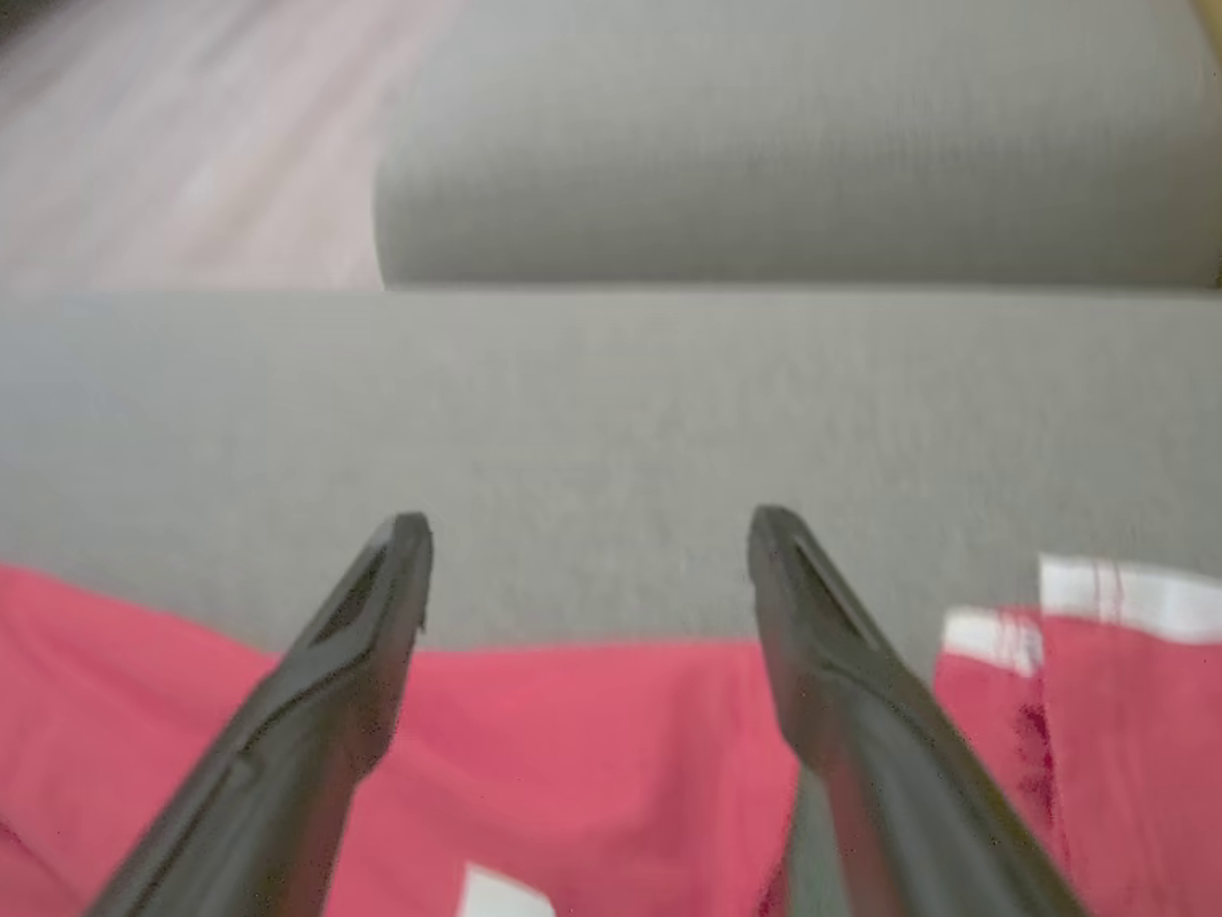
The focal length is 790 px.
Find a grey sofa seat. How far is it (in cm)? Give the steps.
Position in the image: (822, 63)
Opposite edges: (431, 57), (1213, 57)
Span in the image = 1213 - 431 = 782 px
True span ≈ 51.4 cm
Depth = focal length * true span / span in the image = 790 * 51.4 / 782 = 51.9 cm
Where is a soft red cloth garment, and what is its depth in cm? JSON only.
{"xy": [586, 774], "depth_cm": 19.9}
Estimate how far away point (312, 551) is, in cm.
29.3
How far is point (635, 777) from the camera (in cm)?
19.4
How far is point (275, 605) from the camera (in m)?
0.280
